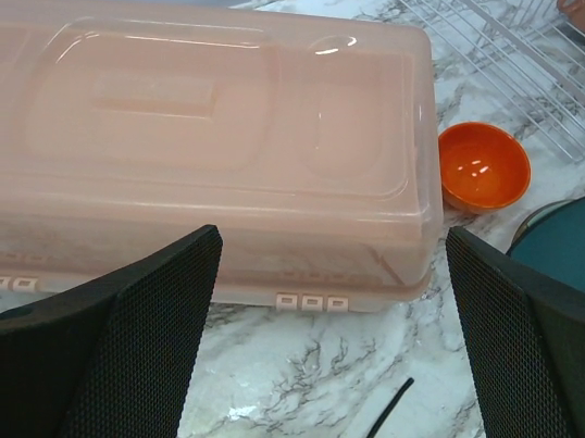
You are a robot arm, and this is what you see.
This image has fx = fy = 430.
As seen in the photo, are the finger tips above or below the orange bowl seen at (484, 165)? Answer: below
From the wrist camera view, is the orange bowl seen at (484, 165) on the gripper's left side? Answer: nope
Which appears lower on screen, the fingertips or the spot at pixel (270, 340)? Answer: the spot at pixel (270, 340)
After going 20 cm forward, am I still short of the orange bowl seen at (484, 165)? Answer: yep
